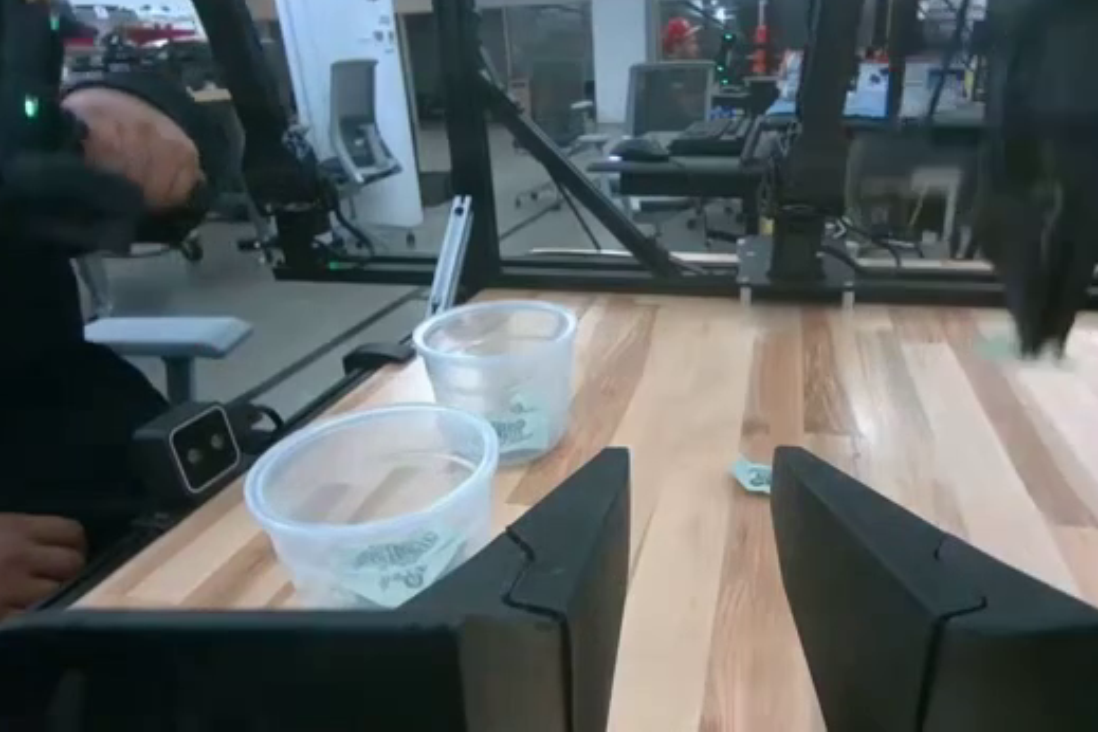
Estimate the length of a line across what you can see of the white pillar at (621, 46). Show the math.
Actual size ≈ 31.0 cm
Opposite edges: (593, 46), (648, 46)
Size in the image = 648 - 593 = 55 px
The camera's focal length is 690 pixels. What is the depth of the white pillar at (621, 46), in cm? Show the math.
Depth = focal length · actual size / size in the image = 690 · 31.0 / 55 = 388.9 cm
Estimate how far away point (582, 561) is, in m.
0.069
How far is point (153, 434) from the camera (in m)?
0.396
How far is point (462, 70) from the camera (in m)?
0.709
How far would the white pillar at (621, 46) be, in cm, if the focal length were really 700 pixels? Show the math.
Depth = focal length · actual size / size in the image = 700 · 31.0 / 55 = 394.5 cm
